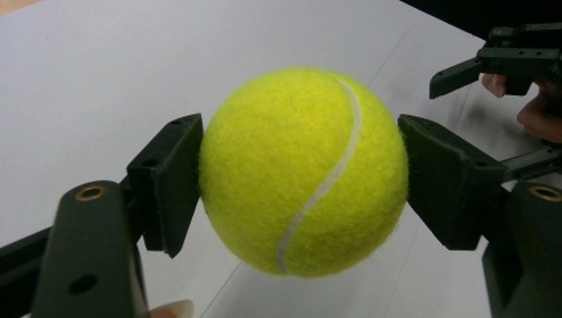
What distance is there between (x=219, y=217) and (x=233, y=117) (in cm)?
3.1

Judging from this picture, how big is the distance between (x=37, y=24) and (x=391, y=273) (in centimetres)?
36.3

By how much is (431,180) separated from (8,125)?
267 mm

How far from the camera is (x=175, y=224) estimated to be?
0.273 ft

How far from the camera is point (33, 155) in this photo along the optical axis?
193 millimetres

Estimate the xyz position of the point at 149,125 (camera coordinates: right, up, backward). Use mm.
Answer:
(-102, 26, -221)

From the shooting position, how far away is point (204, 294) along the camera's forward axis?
16.6 cm

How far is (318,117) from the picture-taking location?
0.08 m

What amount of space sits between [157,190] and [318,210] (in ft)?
0.14

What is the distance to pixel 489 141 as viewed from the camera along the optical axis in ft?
0.92

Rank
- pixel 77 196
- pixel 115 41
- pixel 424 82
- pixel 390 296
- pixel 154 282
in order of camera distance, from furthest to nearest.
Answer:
pixel 424 82 > pixel 115 41 > pixel 390 296 > pixel 154 282 > pixel 77 196

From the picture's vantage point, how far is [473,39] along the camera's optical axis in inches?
15.04

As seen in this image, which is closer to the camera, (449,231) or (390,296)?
(449,231)

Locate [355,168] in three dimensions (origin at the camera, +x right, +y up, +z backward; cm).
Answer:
(2.0, -0.3, -7.6)

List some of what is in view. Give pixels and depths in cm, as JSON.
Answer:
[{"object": "tennis ball", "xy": [304, 172], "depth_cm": 7.5}]

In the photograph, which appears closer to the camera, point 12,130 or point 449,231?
point 449,231

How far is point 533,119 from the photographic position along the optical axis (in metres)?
0.25

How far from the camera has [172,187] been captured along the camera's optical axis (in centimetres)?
8.0
